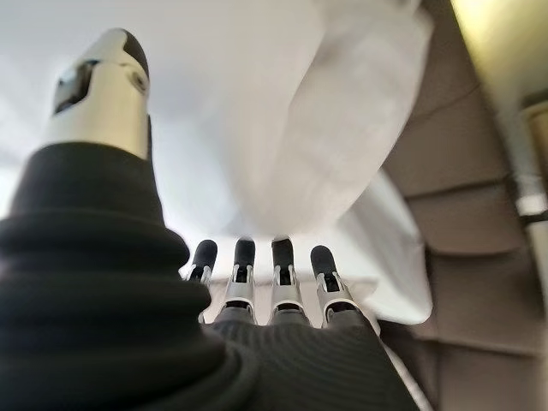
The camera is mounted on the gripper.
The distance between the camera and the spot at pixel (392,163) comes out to 0.49 m.
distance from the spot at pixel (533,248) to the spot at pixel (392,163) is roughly 0.36 m
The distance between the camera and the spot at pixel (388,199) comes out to 0.55 m.
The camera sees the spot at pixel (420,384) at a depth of 0.56 m.
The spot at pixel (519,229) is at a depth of 0.52 m.
